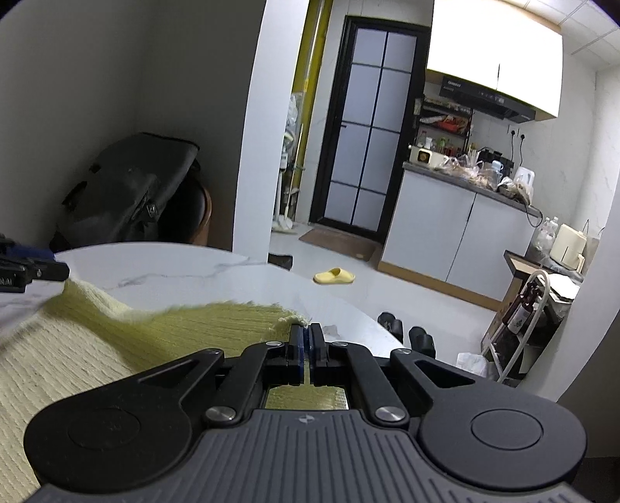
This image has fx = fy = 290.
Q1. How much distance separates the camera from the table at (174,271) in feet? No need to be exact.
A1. 1

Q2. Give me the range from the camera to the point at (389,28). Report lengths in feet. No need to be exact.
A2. 6

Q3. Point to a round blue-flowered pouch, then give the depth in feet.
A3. not visible

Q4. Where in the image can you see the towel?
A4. (116,348)

